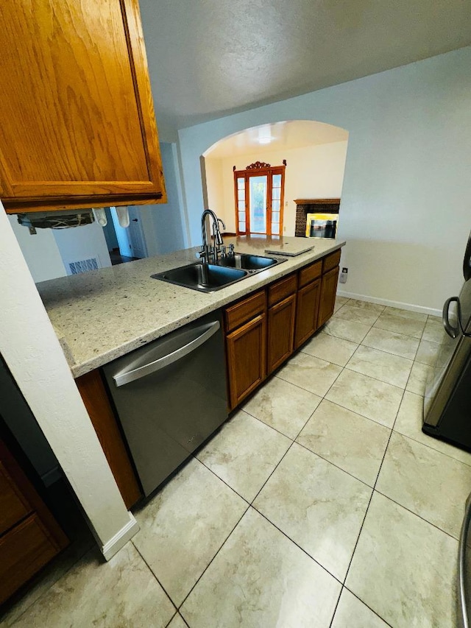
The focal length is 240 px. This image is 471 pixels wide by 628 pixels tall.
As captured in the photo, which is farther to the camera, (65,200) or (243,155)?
(243,155)

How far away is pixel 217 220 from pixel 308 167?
20.6 feet

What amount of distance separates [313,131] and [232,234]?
4546mm

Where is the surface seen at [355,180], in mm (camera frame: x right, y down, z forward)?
(1376, -1541, 2814)

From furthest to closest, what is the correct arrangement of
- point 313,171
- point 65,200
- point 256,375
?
point 313,171
point 256,375
point 65,200

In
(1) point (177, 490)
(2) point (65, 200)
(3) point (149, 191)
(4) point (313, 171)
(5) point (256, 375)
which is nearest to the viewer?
(2) point (65, 200)

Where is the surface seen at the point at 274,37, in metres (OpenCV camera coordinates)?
(0.28, -2.02, 1.79)

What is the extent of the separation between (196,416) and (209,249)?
1161 millimetres

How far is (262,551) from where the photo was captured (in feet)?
3.34

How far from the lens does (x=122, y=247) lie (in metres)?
6.71

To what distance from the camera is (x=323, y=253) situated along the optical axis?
6.36ft

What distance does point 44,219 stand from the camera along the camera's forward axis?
39.8 inches

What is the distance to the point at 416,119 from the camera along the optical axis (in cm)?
233

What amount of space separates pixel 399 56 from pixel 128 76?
255cm

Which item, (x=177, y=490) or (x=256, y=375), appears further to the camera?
(x=256, y=375)

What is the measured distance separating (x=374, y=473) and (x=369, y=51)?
308cm

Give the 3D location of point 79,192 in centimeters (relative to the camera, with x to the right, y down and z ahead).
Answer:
(-52, -41, 82)

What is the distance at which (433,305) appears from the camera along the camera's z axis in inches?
108

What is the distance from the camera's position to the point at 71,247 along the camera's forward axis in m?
3.40

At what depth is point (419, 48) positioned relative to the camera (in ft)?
6.55

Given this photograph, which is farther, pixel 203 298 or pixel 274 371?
pixel 274 371

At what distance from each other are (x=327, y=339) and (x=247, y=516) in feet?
5.59

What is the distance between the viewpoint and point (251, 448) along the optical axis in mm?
1437
